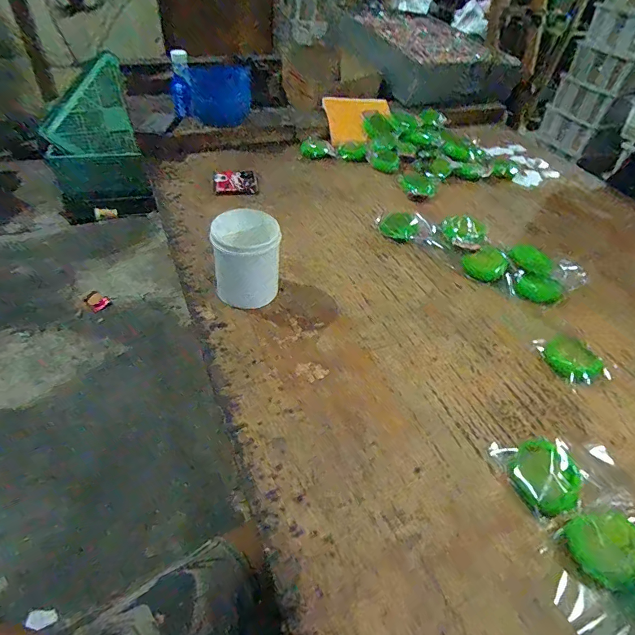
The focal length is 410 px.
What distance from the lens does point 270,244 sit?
60.7 centimetres

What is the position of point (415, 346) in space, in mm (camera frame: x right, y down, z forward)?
(160, 47, 660)

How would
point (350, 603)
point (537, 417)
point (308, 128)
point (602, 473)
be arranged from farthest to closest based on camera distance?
1. point (308, 128)
2. point (537, 417)
3. point (602, 473)
4. point (350, 603)

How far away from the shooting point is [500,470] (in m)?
0.510

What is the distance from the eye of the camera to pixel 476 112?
4.520 ft

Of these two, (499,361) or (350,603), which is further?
(499,361)

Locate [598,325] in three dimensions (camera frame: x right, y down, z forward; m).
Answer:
(0.500, 0.014, 0.720)

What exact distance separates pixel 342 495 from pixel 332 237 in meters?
0.528

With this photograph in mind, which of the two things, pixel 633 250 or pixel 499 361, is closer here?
pixel 499 361

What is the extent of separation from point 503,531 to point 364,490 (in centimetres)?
16.3

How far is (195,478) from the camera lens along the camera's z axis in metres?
0.472

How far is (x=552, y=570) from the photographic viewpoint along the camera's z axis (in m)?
0.434

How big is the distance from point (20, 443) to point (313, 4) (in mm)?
2678

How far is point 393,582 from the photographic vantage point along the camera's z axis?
418 millimetres

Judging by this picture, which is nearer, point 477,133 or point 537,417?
point 537,417

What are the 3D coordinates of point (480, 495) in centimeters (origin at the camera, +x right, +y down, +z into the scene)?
(19.7, 21.6, 49.0)

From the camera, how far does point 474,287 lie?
0.765m

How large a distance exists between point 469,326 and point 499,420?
182 mm

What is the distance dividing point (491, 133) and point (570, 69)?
117.1 centimetres

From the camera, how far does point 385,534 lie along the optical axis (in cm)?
45.1

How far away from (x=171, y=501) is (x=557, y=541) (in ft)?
1.428

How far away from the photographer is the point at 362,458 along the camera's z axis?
1.675ft

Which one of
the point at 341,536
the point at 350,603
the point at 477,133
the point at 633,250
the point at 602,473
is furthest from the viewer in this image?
the point at 477,133
